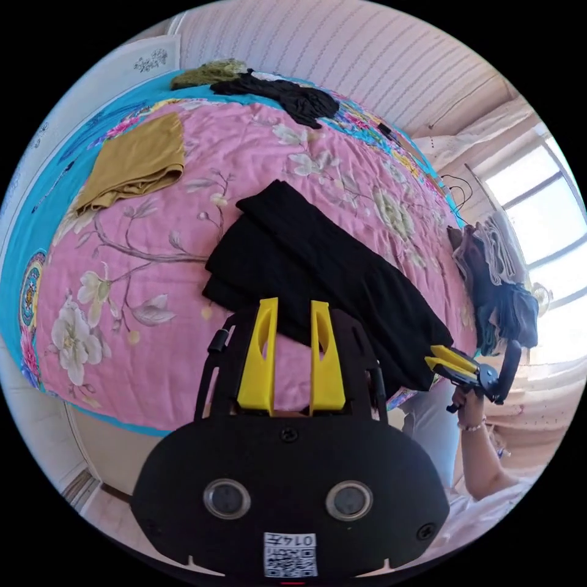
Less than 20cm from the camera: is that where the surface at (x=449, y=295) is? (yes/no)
no

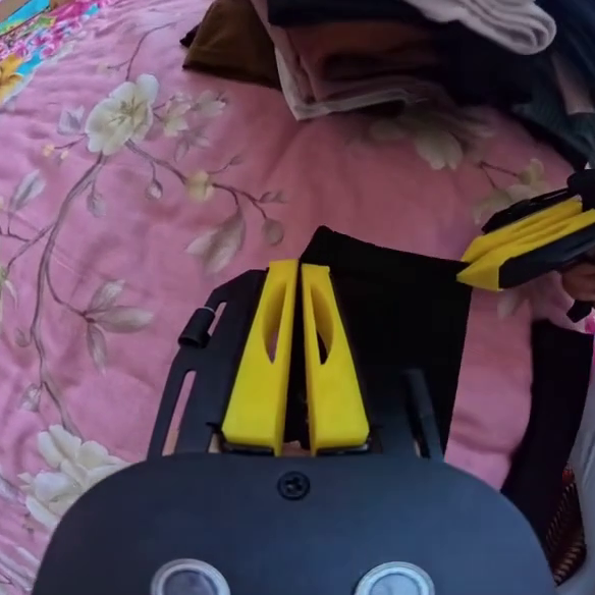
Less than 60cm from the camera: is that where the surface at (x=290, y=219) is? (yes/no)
yes

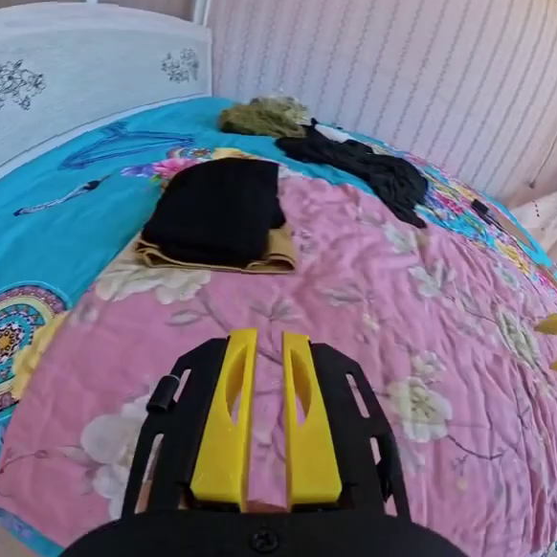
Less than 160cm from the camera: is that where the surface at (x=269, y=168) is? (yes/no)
yes

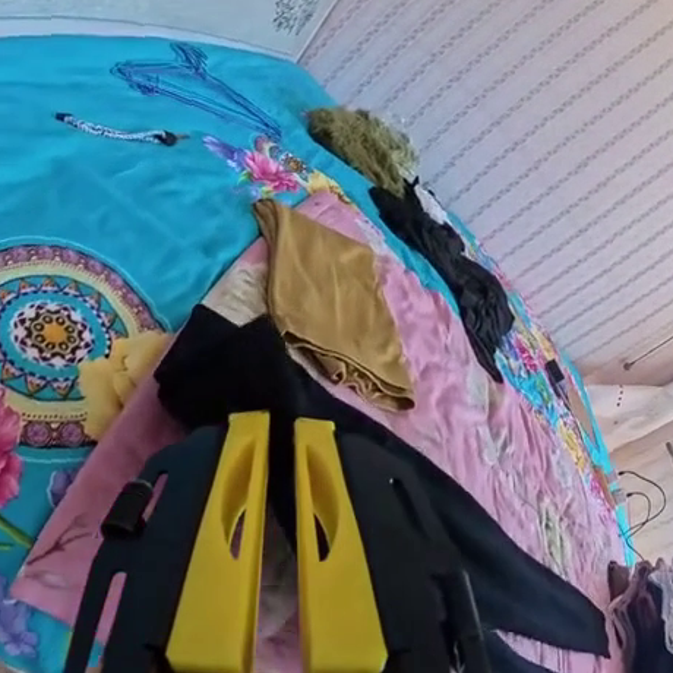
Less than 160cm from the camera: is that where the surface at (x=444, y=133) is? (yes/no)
no

